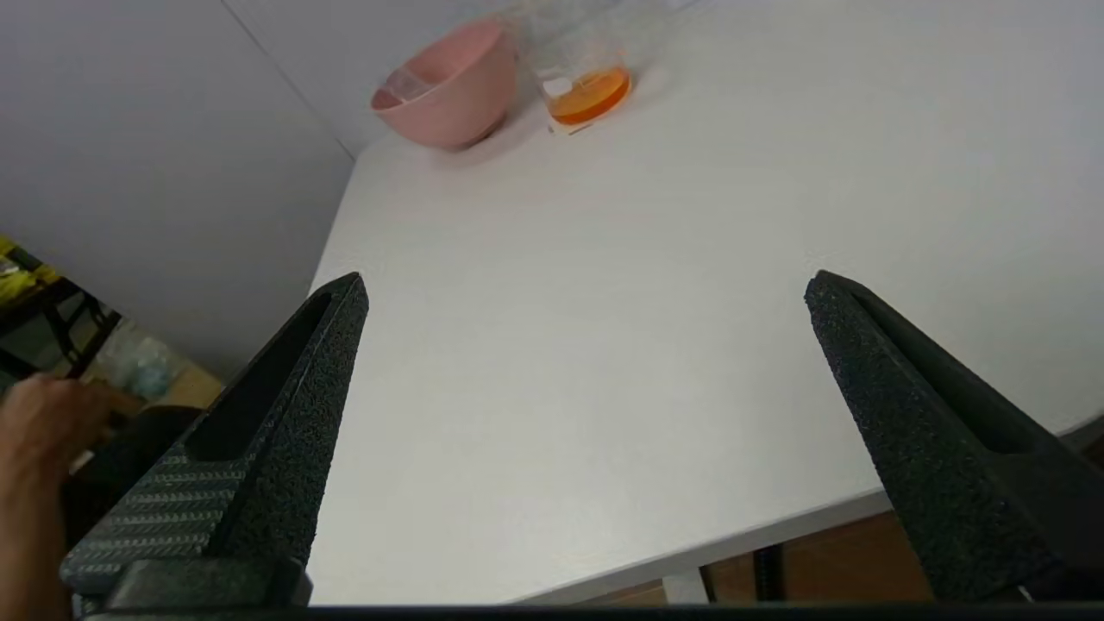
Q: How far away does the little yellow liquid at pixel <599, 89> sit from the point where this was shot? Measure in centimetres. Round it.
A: Approximately 45 centimetres
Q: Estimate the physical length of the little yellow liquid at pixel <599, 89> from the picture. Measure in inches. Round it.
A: Approximately 3 inches
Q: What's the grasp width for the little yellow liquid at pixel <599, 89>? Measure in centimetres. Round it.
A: Approximately 4 centimetres
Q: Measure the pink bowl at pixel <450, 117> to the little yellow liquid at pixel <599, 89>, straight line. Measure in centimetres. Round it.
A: Approximately 14 centimetres
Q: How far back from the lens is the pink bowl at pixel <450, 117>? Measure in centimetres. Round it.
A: Approximately 50 centimetres
